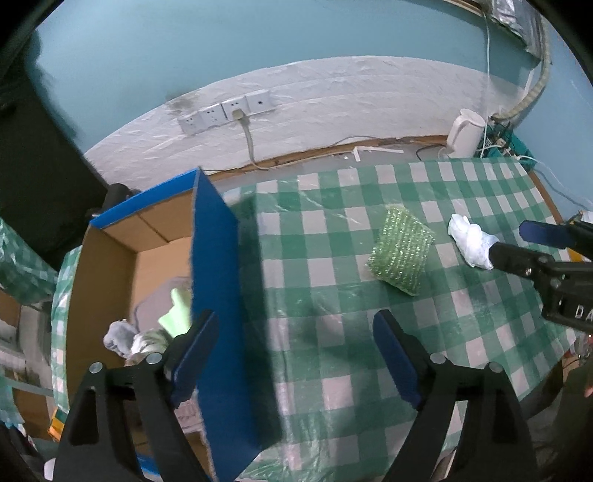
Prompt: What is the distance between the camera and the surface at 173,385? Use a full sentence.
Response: The z-distance from the camera to the surface at 173,385 is 6.0 cm.

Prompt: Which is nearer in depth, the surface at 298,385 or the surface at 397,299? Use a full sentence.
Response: Comparing the surface at 298,385 and the surface at 397,299, the smaller distance from the camera belongs to the surface at 298,385.

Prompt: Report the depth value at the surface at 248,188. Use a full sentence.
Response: Looking through the camera, the surface at 248,188 is about 32.3 cm away.

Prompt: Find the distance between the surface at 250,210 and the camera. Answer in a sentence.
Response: The camera's distance to the surface at 250,210 comes out to 30.8 cm.

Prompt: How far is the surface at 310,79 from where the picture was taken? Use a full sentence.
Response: From the lens, the surface at 310,79 is about 58.7 cm away.

